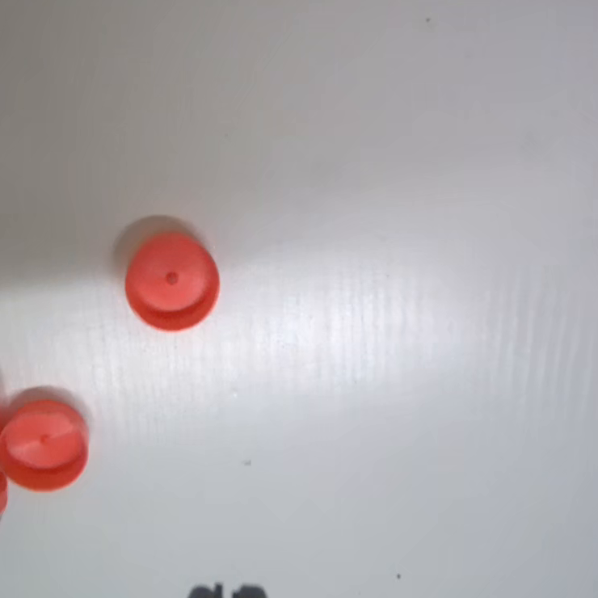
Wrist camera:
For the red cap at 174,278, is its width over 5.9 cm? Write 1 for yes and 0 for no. 0
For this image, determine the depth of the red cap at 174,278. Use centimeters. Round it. 16 cm
